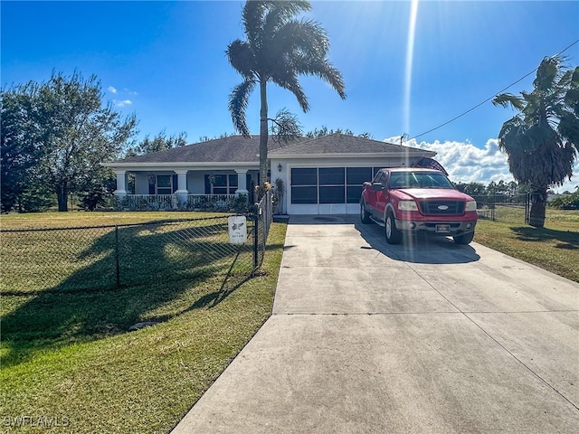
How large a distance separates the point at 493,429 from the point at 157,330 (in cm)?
341

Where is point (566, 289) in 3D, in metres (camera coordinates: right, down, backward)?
(4.27, 1.12, -5.21)

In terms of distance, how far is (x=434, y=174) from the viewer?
9.34 metres

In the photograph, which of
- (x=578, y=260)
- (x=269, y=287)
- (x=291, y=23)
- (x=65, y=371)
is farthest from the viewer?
(x=291, y=23)

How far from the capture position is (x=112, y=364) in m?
3.07

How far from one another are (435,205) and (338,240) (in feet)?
8.58

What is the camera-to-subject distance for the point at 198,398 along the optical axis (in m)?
2.57

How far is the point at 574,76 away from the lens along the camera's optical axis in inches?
484

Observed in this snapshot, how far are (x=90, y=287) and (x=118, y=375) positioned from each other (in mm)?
3739

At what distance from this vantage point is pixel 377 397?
2600 mm

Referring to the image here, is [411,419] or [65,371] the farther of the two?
[65,371]

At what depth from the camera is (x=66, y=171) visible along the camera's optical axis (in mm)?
25250

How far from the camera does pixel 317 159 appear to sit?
611 inches

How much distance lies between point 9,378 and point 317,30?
13.4 metres

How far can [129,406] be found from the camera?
2434 millimetres

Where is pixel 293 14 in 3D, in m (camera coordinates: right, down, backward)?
(0.16, -7.83, -13.08)

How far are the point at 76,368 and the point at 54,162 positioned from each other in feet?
89.4

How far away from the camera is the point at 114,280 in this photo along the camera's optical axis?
6.23 metres

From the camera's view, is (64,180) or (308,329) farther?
(64,180)

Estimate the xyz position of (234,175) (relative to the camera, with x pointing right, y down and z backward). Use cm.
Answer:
(-343, -258, -2117)

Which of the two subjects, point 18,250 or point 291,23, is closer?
point 18,250

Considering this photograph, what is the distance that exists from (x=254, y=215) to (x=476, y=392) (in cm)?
428

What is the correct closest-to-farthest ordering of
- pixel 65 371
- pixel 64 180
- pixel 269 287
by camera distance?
pixel 65 371, pixel 269 287, pixel 64 180
